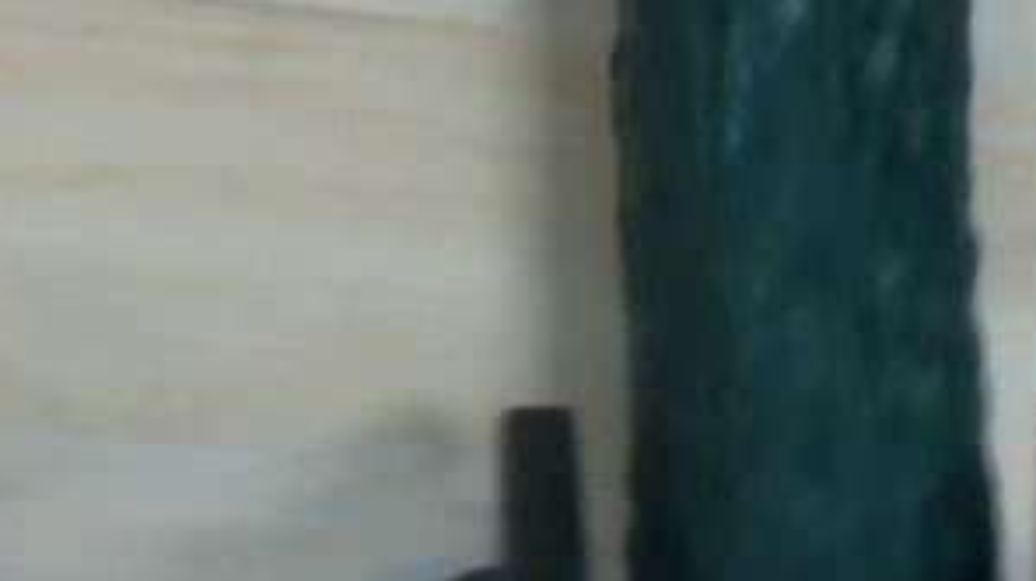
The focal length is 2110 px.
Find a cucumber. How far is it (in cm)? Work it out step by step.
Position in the image: (799, 71)
Endpoints: (618, 149), (967, 132)
Span in the image = sqrt((967 - 618)**2 + (149 - 132)**2) = 349 px
Actual span ~ 3.3 cm
Distance from the camera = focal length * actual span / span in the image = 2110 * 3.3 / 349 = 20.0 cm
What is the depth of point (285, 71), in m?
0.229
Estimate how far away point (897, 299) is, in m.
0.192
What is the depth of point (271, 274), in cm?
22.5
